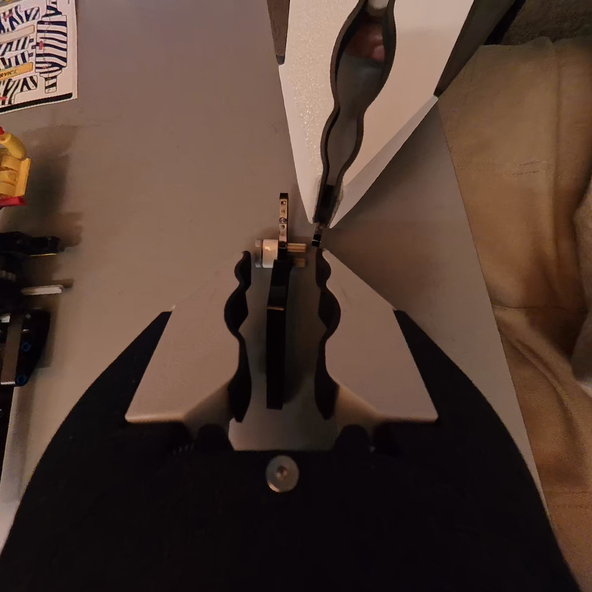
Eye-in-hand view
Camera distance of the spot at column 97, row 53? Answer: 18.8 centimetres.
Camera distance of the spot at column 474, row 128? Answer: 19.7 centimetres.
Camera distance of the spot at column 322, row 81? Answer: 10.3 centimetres.
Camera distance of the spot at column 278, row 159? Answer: 16.5 centimetres.
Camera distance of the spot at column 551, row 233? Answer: 18.8 centimetres.
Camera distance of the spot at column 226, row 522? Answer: 4.5 centimetres.
